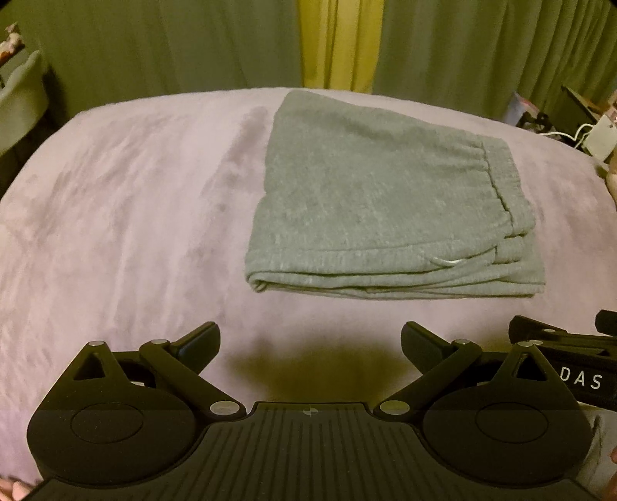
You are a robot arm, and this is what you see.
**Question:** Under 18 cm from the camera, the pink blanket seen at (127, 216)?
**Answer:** No

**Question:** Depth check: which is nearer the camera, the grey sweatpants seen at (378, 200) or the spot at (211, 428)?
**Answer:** Of the spot at (211, 428) and the grey sweatpants seen at (378, 200), the one nearer the lens is the spot at (211, 428).

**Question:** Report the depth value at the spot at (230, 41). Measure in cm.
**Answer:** The spot at (230, 41) sits 83.5 cm from the camera.

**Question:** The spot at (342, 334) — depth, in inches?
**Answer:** The camera is separated from the spot at (342, 334) by 10.0 in.

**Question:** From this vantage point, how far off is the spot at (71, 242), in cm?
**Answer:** The camera is separated from the spot at (71, 242) by 29.1 cm.

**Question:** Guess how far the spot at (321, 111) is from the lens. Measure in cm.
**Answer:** The range from the camera to the spot at (321, 111) is 31.9 cm.

